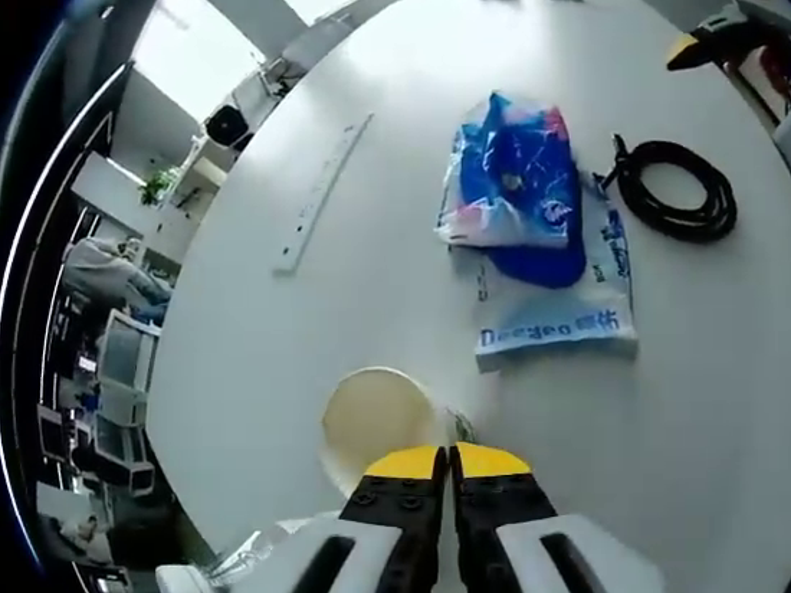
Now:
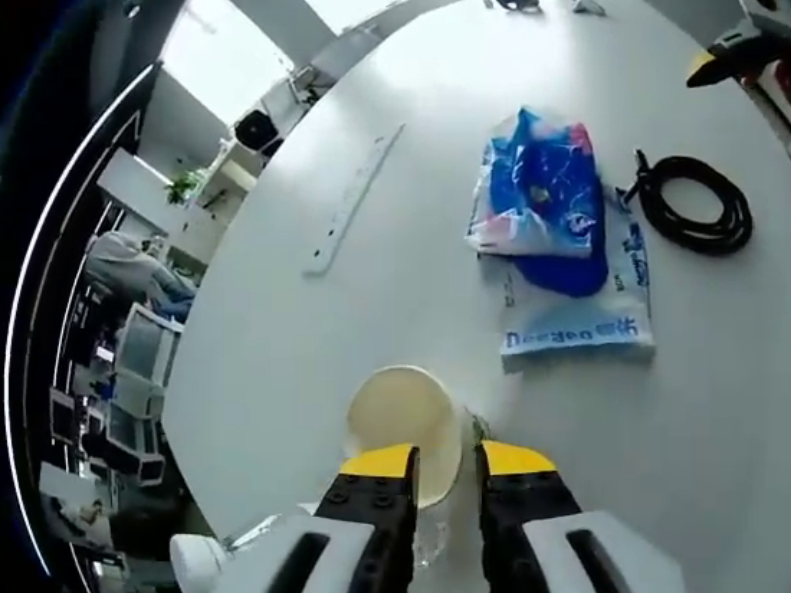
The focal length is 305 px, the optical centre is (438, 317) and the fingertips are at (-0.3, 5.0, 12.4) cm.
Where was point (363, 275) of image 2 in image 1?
[332, 271]
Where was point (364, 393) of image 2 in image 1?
[339, 397]
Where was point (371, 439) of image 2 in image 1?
[350, 444]
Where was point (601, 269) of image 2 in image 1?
[579, 259]
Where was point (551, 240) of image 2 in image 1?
[525, 230]
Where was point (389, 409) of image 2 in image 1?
[366, 413]
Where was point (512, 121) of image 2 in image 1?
[484, 106]
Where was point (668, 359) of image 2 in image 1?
[650, 353]
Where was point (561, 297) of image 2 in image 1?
[538, 289]
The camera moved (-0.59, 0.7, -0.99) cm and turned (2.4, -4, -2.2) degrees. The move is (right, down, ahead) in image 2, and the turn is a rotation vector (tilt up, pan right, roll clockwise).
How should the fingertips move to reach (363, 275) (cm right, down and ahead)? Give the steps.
In image 1: (332, 271)
Lens distortion: small
With the camera's turn undone = (332, 271) rotated by (-2.4, 4, 2.2) degrees = (357, 281)
Shift in x = 357 − 363 = -6 px, too small to triangulate
Depth ≈ 32.0 cm
Right of the camera ≈ -8.1 cm
Down from the camera ≈ -4.5 cm
From the fingertips = (right, down, depth) − fingertips = (-8.1, -4.5, 32.0) − (-0.3, 5.0, 12.4) = (-7.8, -9.5, 19.6) cm
Is that point where the fingertips would close? no
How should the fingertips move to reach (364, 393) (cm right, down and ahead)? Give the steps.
In image 1: (339, 397)
Lens distortion: too large to triangulate
Depth ≈ 16.0 cm
Right of the camera ≈ -4.0 cm
Down from the camera ≈ 4.2 cm
From the fingertips = (right, down, depth) − fingertips = (-4.0, 4.2, 16.0) − (-0.3, 5.0, 12.4) = (-3.7, -0.8, 3.6) cm
Is that point where the fingertips would close? no
